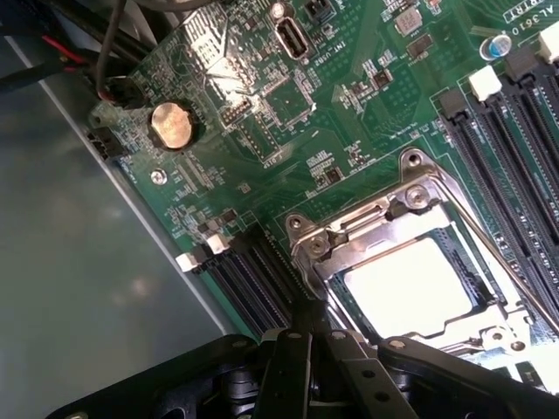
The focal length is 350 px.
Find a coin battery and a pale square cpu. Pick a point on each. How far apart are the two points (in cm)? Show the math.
Coin battery: pixel (170, 124), depth ≈ 14.9 cm
Pale square cpu: pixel (410, 283), depth ≈ 14.2 cm
Gap in the image plane ≈ 12.2 cm
Depth gap = 14.9 - 14.2 = 0.7 cm
Distance = √(gap in the image plane² + depth gap²) = √(12.2² + 0.7²) = 12.2 cm
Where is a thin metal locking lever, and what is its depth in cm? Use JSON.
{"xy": [479, 230], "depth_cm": 11.7}
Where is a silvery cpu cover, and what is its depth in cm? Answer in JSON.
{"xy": [367, 229], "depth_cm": 14.0}
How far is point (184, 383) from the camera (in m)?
0.085
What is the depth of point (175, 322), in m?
0.158
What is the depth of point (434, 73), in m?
0.121
